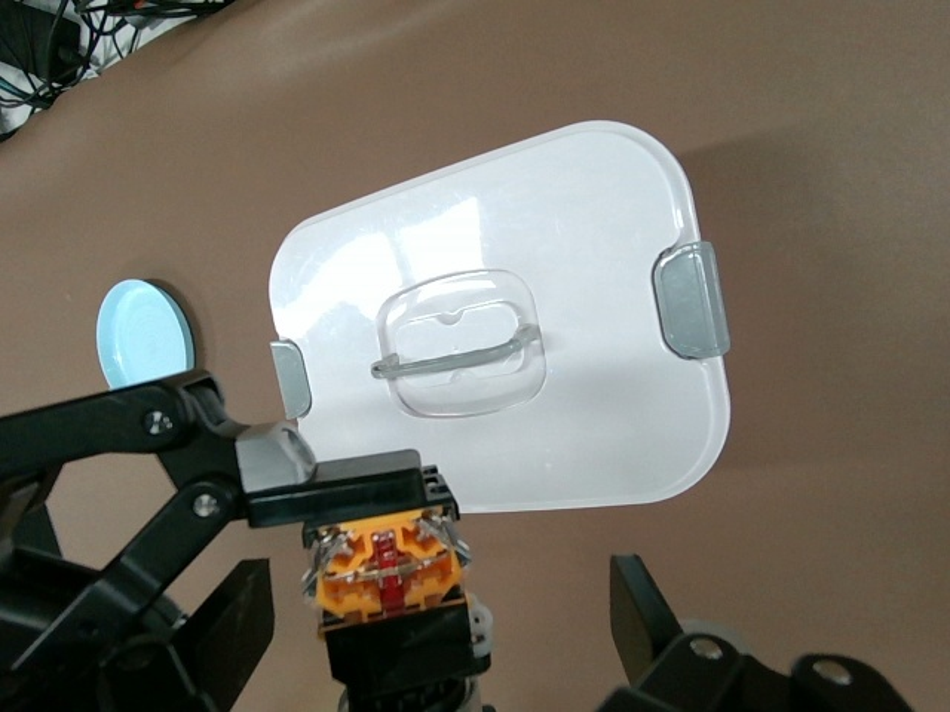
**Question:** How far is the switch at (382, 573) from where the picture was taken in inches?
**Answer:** around 6.2 inches

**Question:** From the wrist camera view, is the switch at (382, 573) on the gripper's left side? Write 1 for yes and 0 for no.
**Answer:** 1

